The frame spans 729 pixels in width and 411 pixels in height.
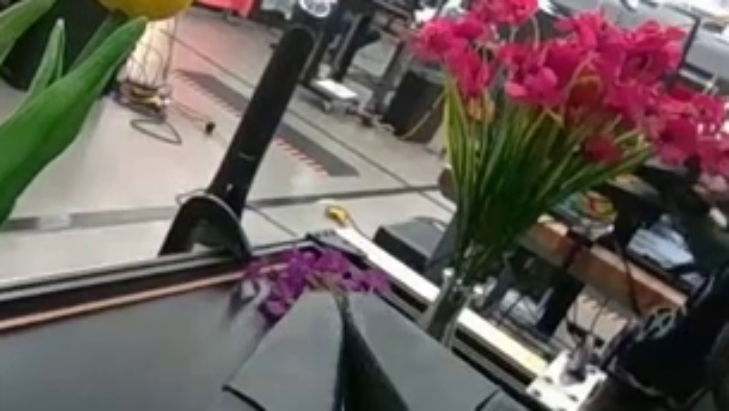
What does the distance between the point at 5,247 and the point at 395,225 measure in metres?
1.23

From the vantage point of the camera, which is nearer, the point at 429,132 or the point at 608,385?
the point at 608,385

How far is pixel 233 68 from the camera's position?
5692mm

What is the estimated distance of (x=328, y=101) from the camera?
234.71 inches

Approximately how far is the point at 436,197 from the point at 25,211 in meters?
3.14

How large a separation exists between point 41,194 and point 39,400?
239.9 cm

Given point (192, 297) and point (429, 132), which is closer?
point (192, 297)

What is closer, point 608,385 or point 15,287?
point 15,287

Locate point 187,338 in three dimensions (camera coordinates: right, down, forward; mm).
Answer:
(-147, 110, 628)

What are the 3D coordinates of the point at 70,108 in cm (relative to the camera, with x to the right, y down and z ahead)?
(-8.4, -2.8, 21.3)

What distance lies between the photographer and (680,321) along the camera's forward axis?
2.299 feet

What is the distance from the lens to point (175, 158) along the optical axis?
11.845ft

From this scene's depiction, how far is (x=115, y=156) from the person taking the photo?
10.775 ft

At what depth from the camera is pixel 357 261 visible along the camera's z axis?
942 mm

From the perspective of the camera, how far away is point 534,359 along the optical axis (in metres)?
0.92

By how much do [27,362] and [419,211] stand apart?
14.011 ft

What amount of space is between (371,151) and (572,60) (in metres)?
4.99

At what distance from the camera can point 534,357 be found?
93.3cm

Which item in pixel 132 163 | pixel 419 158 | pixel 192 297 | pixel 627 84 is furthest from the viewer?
pixel 419 158

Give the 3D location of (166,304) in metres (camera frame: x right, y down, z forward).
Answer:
(-0.173, 0.086, 0.660)

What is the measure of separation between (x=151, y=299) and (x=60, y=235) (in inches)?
78.32

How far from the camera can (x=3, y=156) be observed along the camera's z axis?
0.21 meters

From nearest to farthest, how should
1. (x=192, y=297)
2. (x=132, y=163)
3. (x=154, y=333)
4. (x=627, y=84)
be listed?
(x=627, y=84) < (x=154, y=333) < (x=192, y=297) < (x=132, y=163)
